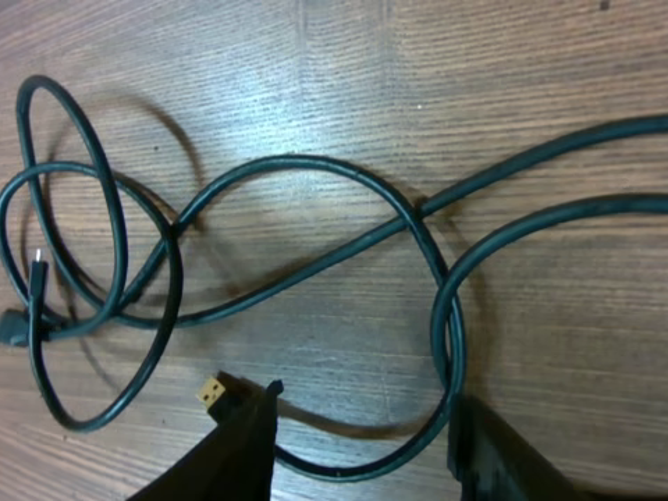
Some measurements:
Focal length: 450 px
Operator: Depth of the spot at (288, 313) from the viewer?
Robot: 20.2 cm
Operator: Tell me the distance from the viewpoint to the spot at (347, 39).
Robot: 17.6 cm
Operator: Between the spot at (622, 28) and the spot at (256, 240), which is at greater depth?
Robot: the spot at (256, 240)
